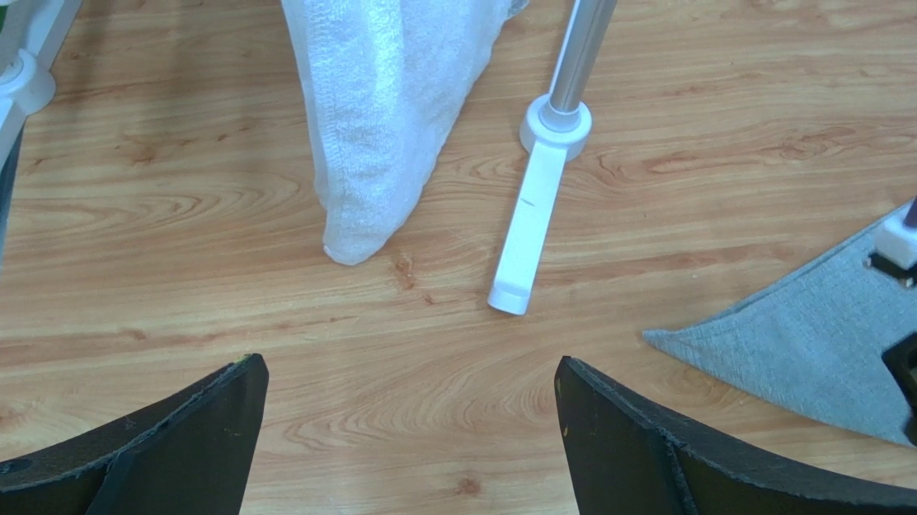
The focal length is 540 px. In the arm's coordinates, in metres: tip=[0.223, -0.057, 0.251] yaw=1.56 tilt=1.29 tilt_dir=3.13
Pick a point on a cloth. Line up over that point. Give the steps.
Cloth: at (792, 344)
Spot straight below the gripper: (410, 469)
Gap right in the picture ≈ 0.296 m
Gap up in the picture ≈ 0.094 m
Picture right, in the arm's axes = (cos(yaw), sin(yaw)) = (cos(1.56), sin(1.56)) = (0.011, 1.000)
Picture up, in the arm's axes = (-sin(yaw), cos(yaw)) = (-1.000, 0.011)
Move = gap right × picture right + gap up × picture up = 0.296 × (0.011, 1.000) + 0.094 × (-1.000, 0.011) = (-0.091, 0.297) m
New position = tip + move = (0.223, -0.057) + (-0.091, 0.297) = (0.132, 0.240) m
Length of the move = √((-0.091)² + 0.297²) = 0.311 m
Lined up to begin with (within 0.02 m)? 0.311 ≥ 0.02, so no
